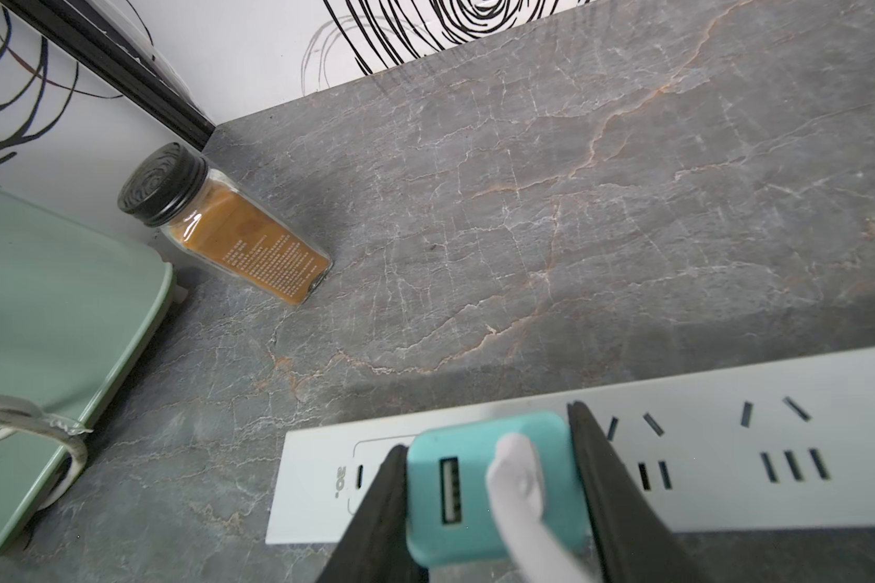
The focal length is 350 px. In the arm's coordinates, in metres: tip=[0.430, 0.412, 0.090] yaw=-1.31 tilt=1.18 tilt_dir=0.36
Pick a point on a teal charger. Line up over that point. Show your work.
Teal charger: at (450, 456)
Where the gripper would land: (492, 469)
Offset right in the picture: about -0.003 m
Offset up in the picture: about -0.003 m
Picture right, in the arm's axes = (cos(yaw), sin(yaw)) = (cos(-1.31), sin(-1.31)) = (0.258, -0.966)
Picture up, in the arm's axes = (-sin(yaw), cos(yaw)) = (0.966, 0.258)
Move = offset right * picture right + offset up * picture up = -0.003 * (0.258, -0.966) + (-0.003) * (0.966, 0.258) = (-0.004, 0.002) m
Target = tip + move = (0.430, 0.412) + (-0.004, 0.002) = (0.426, 0.414) m
Length of the move = sqrt((-0.004)^2 + 0.002^2) = 0.004 m
Lined up to begin with (within 0.02 m)? 0.004 < 0.02, so yes
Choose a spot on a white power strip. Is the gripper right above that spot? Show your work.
White power strip: at (857, 438)
Where the gripper would land: (492, 469)
Offset right in the picture: about 0.104 m
Offset up in the picture: about 0.010 m
Picture right, in the arm's axes = (cos(yaw), sin(yaw)) = (cos(-1.31), sin(-1.31)) = (0.258, -0.966)
Picture up, in the arm's axes = (-sin(yaw), cos(yaw)) = (0.966, 0.258)
Move = offset right * picture right + offset up * picture up = 0.104 * (0.258, -0.966) + 0.010 * (0.966, 0.258) = (0.036, -0.098) m
Target = tip + move = (0.430, 0.412) + (0.036, -0.098) = (0.466, 0.314) m
Length of the move = sqrt(0.036^2 + (-0.098)^2) = 0.104 m
Lined up (within 0.02 m)? 0.104 >= 0.02, so no
